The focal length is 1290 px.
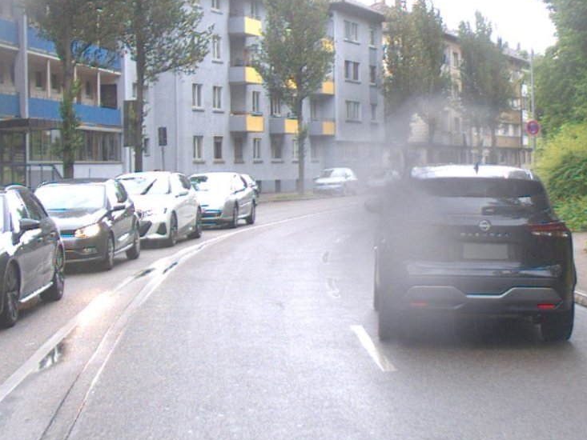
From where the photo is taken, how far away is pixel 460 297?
10.9 m

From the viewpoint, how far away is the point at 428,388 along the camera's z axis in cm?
989

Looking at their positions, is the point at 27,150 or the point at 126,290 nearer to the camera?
the point at 126,290

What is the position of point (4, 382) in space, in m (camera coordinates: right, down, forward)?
(-2.23, 1.19, 10.33)

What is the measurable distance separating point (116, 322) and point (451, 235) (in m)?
4.60

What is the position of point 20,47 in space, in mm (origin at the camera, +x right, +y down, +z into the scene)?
(-10411, -6310, 50364)

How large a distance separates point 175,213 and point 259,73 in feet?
142

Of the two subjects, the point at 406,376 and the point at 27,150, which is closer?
the point at 406,376

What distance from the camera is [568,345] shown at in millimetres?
11373

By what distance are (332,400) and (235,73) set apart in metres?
66.6

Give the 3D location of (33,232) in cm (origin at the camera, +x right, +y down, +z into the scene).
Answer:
(-283, 12, 1447)

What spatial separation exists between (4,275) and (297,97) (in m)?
57.7

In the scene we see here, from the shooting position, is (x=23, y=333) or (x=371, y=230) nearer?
(x=371, y=230)

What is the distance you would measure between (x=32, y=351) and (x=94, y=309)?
11.6 feet

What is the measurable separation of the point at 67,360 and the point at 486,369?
350 cm

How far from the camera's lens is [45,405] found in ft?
29.9

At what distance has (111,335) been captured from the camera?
42.0ft

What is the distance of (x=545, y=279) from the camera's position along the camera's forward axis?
10975mm

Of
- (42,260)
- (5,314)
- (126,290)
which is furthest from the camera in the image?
(126,290)

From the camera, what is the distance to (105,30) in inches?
1658

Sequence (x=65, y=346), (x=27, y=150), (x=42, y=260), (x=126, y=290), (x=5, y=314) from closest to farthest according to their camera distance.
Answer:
(x=65, y=346), (x=5, y=314), (x=42, y=260), (x=126, y=290), (x=27, y=150)

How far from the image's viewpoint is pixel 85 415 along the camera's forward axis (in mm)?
8564

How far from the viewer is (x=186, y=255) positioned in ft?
79.6
